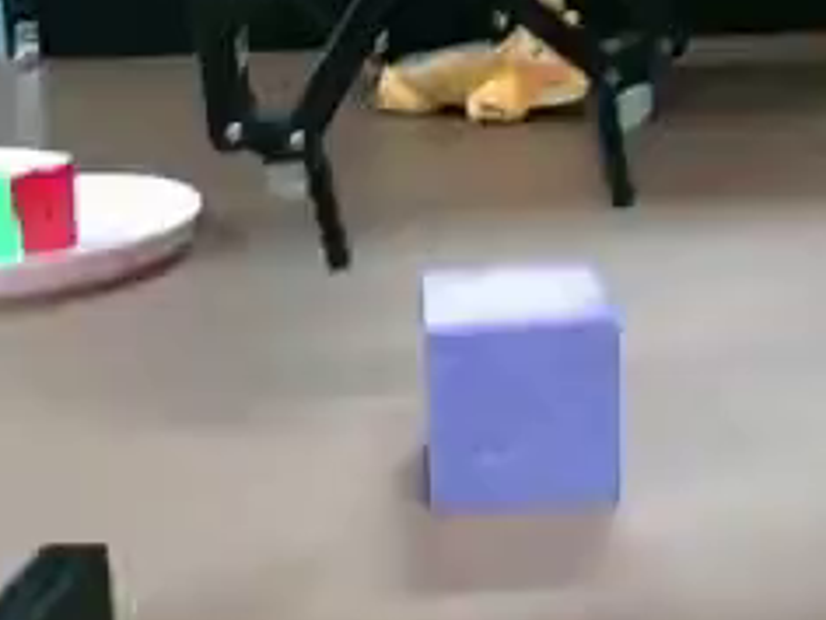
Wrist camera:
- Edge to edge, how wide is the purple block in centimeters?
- 6.0cm
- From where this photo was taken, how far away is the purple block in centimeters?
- 41.5cm
